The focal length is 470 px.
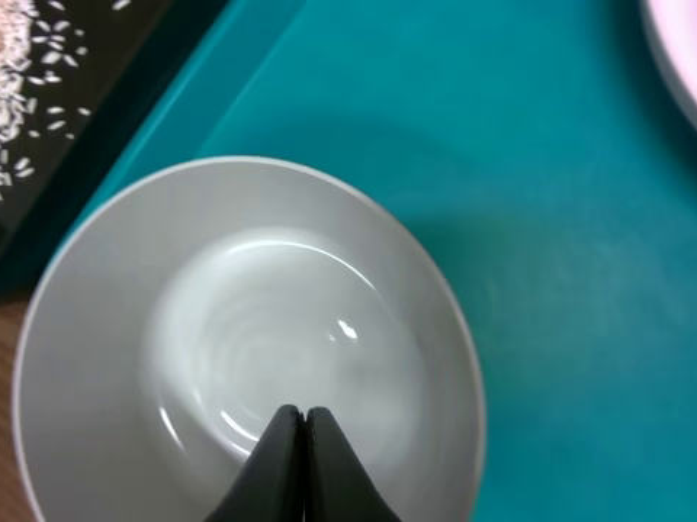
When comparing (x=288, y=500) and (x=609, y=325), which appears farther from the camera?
(x=609, y=325)

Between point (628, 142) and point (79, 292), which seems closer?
point (79, 292)

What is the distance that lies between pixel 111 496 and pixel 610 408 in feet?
0.48

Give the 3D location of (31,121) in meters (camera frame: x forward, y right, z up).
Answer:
(0.178, -0.129, 0.057)

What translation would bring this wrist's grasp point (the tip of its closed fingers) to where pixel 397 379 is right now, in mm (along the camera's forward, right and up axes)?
(51, 24, -2)

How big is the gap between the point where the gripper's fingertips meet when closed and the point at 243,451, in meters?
0.07

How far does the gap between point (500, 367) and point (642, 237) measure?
0.06 metres

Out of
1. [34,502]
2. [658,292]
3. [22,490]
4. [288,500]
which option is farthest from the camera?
[22,490]

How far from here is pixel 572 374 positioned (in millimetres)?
145

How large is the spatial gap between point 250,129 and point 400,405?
10.5 cm

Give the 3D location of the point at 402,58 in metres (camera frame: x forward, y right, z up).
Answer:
(0.159, 0.018, 0.068)

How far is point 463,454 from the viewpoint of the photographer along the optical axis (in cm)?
11.1

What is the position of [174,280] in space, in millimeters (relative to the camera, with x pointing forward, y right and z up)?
(148, -57, -6)

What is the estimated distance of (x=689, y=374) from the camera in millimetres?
142

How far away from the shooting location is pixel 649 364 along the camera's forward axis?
0.14m

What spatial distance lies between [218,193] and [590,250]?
0.11m

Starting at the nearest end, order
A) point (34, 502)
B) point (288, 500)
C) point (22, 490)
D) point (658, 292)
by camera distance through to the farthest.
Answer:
1. point (288, 500)
2. point (34, 502)
3. point (658, 292)
4. point (22, 490)

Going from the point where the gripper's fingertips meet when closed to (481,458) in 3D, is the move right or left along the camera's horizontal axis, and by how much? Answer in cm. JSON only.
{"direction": "right", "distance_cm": 3.7}

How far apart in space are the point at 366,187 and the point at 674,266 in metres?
0.09

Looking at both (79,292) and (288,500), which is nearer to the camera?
(288,500)

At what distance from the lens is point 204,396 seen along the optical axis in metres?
0.15

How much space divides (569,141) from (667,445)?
0.09 metres

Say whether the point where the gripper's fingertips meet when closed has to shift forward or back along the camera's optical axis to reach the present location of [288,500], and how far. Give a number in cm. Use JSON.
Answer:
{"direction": "back", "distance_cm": 3.2}

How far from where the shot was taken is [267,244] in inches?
5.89

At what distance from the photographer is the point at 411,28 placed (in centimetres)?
16.0

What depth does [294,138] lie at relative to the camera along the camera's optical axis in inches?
6.38

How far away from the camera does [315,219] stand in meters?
0.14
